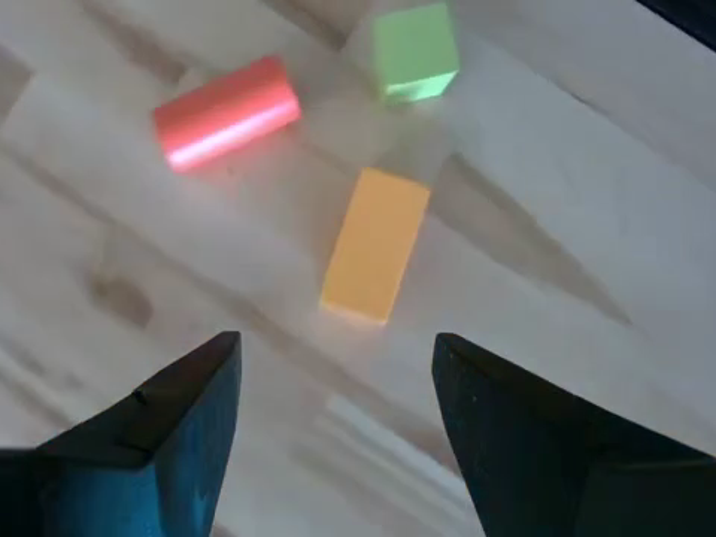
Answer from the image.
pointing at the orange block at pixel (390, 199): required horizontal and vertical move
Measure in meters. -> 0.026 m right and 0.016 m up.
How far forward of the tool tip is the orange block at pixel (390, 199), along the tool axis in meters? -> The orange block at pixel (390, 199) is 0.102 m ahead.
